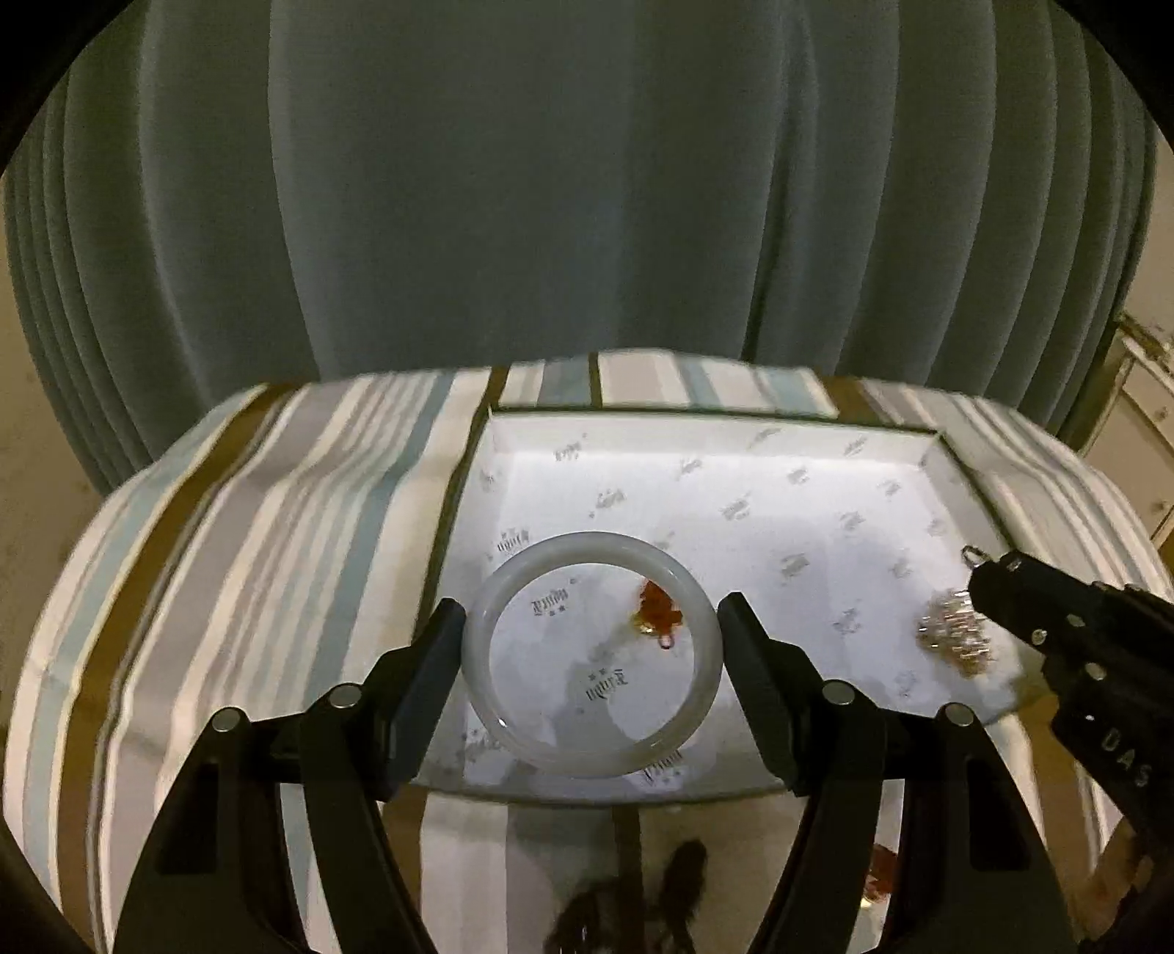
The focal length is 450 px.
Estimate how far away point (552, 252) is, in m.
0.514
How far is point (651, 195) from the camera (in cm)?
46.3
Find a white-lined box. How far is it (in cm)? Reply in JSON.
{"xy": [808, 500], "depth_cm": 25.7}
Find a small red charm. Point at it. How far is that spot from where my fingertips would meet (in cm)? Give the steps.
Where the fingertips would meet: pixel (592, 607), depth ~ 13.1 cm
Small red charm: pixel (657, 615), depth ~ 18.9 cm
Ahead = object depth - fingertip depth = 18.9 - 13.1 = 5.8 cm
Right of the fingertips ~ 2.8 cm
Down from the fingertips ~ 2.0 cm
Total distance = sqrt(ahead**2 + right**2 + down**2) = sqrt(5.8**2 + 2.8**2 + 2.0**2) = 6.7 cm
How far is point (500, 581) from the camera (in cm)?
11.9
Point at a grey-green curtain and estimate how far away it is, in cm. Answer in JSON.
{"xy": [588, 184], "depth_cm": 45.2}
